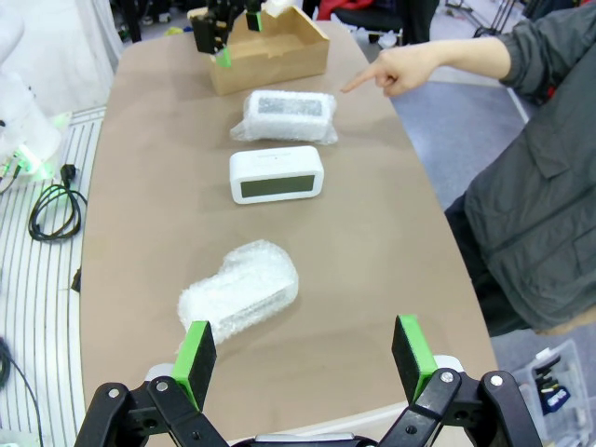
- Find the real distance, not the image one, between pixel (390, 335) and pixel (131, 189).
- ~46.7 centimetres
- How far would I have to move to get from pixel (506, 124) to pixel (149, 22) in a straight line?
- ~290.1 centimetres
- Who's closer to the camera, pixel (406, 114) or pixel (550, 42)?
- Pixel (550, 42)
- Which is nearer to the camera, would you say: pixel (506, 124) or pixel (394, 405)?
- Pixel (394, 405)
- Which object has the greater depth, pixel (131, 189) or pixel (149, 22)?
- Pixel (149, 22)
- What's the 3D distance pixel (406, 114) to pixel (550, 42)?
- ~161.6 centimetres
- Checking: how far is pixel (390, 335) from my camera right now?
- ~44.3 centimetres
